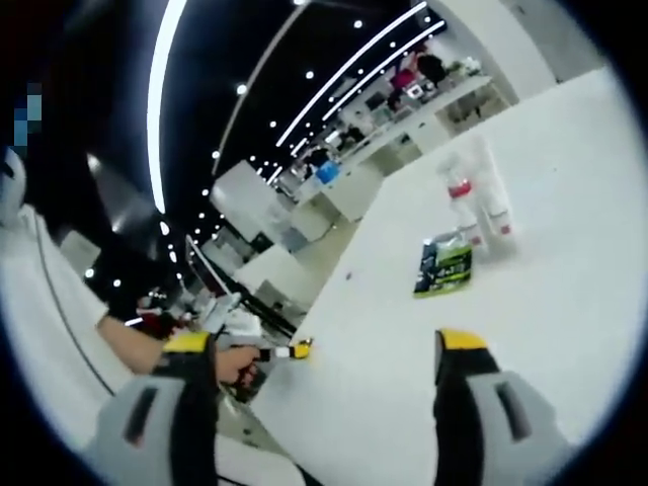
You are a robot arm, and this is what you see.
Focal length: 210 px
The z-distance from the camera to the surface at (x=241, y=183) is 4.468 m.
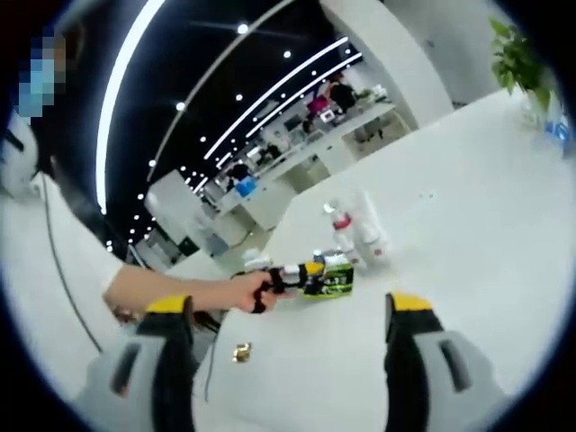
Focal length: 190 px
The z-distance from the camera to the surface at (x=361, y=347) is 0.238 m.
